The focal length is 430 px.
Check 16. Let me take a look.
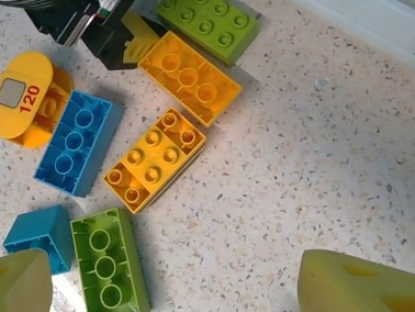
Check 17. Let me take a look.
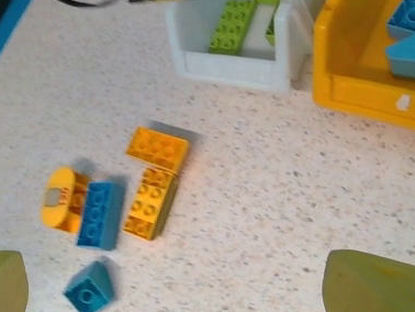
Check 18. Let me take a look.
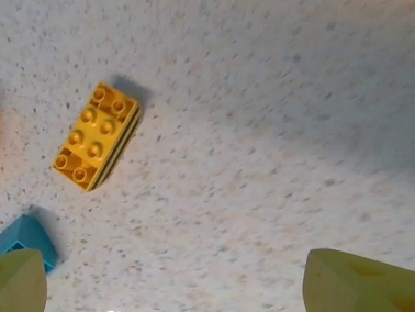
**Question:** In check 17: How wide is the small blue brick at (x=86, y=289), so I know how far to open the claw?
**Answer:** 4.0 centimetres

